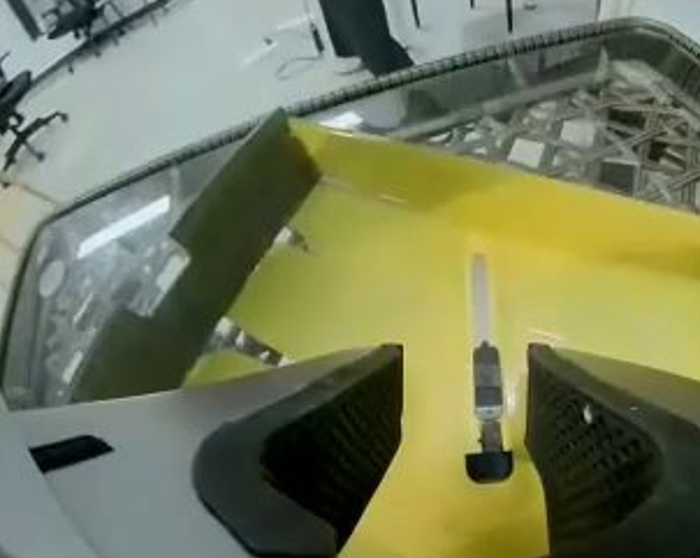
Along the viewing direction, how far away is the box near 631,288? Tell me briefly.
0.119 meters, roughly.
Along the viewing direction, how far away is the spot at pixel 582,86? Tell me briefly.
0.183 meters, roughly.
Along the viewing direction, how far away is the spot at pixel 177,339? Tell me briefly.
0.177 meters, roughly.
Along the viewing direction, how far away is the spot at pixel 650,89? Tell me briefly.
0.160 meters, roughly.
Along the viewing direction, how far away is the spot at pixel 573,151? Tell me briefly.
0.171 meters, roughly.
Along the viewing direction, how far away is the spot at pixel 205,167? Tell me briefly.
0.254 meters, roughly.
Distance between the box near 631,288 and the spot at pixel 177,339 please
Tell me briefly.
0.209 meters or so.
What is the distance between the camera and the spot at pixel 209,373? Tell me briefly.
Looks like 0.182 meters.
